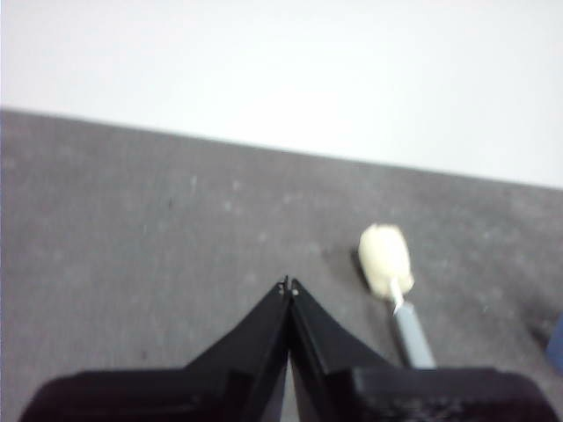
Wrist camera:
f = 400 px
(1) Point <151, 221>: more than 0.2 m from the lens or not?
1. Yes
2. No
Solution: 1
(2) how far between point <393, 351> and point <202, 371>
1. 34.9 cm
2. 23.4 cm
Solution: 1
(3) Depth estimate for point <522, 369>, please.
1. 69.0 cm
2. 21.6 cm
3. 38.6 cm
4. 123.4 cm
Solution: 3
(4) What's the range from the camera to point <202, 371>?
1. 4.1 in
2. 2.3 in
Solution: 2
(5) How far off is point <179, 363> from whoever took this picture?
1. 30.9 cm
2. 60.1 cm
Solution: 1
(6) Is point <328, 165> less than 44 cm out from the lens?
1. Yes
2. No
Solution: 2
